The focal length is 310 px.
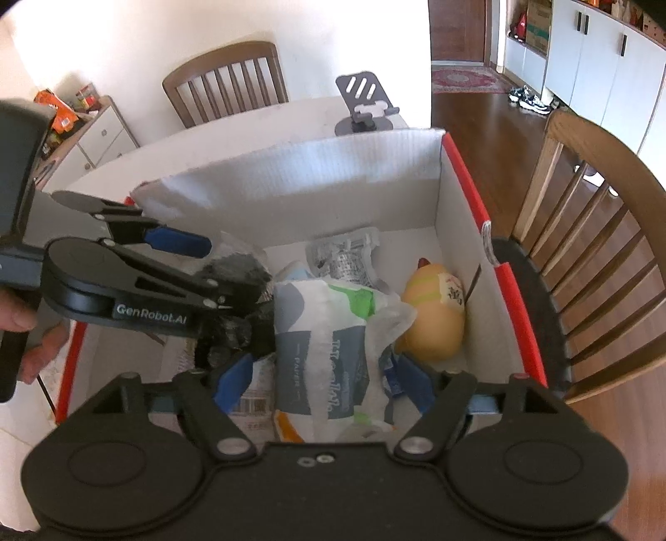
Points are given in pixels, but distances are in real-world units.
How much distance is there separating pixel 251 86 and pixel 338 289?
3.348ft

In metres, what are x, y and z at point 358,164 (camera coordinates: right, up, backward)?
(0.026, 0.099, -0.229)

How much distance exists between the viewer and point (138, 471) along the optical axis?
43 millimetres

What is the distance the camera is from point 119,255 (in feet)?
0.40

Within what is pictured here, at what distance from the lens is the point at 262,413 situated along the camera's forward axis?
17.1 cm

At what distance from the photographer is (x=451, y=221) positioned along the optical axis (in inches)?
8.04

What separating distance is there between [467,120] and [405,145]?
1737 millimetres

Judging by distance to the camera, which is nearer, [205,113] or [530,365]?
[530,365]

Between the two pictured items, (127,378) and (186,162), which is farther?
(186,162)

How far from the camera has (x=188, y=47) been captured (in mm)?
703

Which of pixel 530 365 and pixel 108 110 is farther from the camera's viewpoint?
pixel 108 110

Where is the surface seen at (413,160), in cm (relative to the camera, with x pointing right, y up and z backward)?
(6.9, 10.1, -21.9)

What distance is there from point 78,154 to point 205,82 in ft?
1.71

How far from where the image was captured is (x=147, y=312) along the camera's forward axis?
0.391ft

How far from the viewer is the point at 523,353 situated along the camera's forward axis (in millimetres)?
109

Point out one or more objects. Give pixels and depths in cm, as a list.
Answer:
- tissue pack (329, 346): 14.2 cm
- cardboard box (291, 187): 24.6 cm

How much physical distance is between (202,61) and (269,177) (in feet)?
3.00

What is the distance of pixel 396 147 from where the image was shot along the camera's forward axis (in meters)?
0.21
